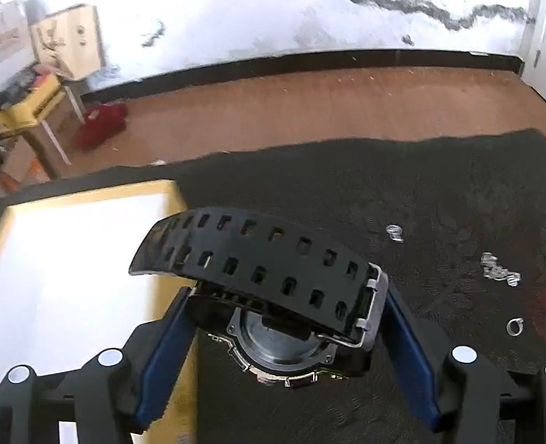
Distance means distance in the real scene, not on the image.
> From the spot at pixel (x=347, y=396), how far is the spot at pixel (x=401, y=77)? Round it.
That's roughly 61 in.
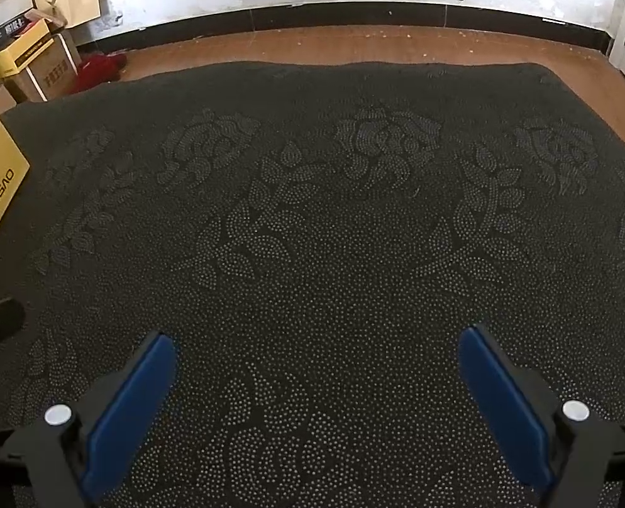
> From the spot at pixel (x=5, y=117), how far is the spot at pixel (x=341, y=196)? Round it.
That's roughly 23 in.
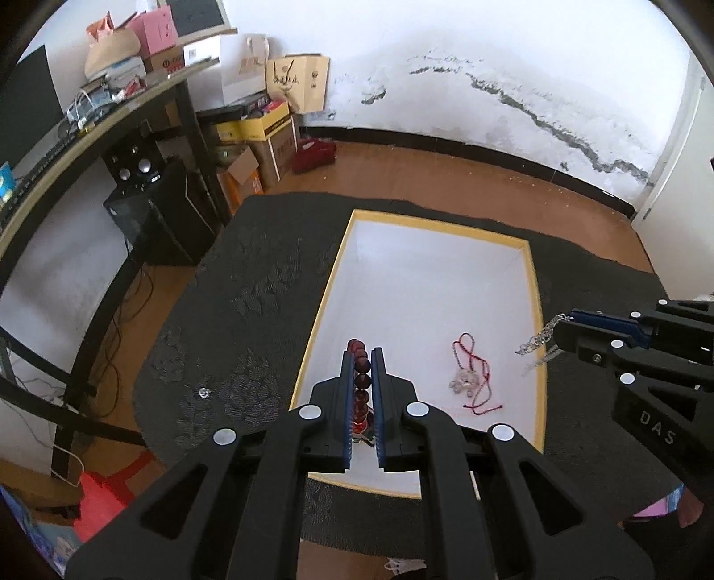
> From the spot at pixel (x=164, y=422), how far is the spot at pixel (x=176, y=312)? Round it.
That's roughly 7 in.
